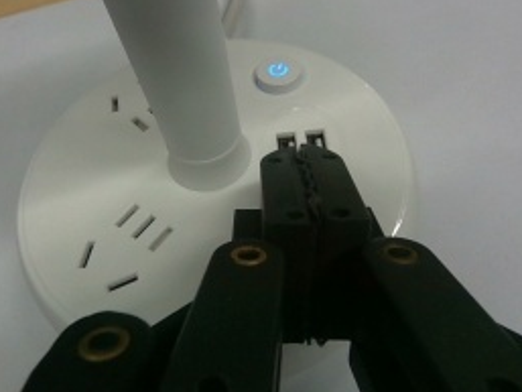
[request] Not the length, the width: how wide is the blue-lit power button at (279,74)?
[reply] 15 millimeters.
